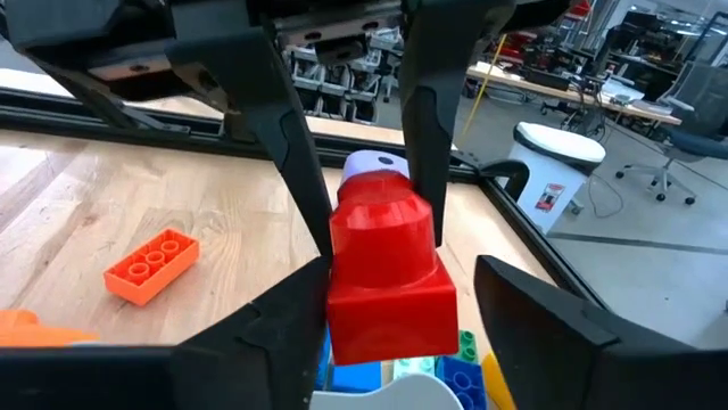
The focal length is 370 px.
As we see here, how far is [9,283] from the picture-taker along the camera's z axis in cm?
26.5

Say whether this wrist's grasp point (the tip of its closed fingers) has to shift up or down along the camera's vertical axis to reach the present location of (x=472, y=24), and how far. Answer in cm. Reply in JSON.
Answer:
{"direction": "up", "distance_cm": 7.2}

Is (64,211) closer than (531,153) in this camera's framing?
Yes

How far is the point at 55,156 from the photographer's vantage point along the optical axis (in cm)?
39.9

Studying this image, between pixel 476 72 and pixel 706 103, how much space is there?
269.5cm

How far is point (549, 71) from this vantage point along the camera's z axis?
2493mm

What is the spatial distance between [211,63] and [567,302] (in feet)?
0.355

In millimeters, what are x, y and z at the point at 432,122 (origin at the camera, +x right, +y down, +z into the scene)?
(22, -27, 119)

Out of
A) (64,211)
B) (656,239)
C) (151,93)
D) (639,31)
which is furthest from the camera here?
(639,31)

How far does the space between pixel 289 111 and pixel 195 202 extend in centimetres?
32.0

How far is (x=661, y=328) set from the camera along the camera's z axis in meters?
1.763

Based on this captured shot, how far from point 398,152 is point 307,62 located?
162.7 cm

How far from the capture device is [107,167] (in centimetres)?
40.4

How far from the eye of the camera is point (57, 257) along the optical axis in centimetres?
29.2

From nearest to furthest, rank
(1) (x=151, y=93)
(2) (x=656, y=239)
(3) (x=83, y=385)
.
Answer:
(3) (x=83, y=385)
(1) (x=151, y=93)
(2) (x=656, y=239)

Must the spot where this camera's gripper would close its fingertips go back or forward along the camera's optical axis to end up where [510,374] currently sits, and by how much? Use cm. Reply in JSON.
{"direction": "back", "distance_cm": 2.5}

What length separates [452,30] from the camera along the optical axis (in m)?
0.108

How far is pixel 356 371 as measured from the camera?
9.30 inches

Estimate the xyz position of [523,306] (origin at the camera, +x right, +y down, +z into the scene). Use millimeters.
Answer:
(33, 21, 78)

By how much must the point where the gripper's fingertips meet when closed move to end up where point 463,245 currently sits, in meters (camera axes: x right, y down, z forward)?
(0.107, 0.028, 0.335)

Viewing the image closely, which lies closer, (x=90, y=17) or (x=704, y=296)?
(x=90, y=17)

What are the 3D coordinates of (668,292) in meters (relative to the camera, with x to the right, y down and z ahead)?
(1.707, 0.480, 2.054)

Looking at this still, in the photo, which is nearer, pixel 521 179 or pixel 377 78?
pixel 521 179

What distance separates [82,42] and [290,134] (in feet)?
0.206

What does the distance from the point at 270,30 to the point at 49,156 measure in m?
0.419

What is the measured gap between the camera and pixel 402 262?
0.300 ft

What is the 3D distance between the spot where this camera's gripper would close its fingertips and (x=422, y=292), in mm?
18
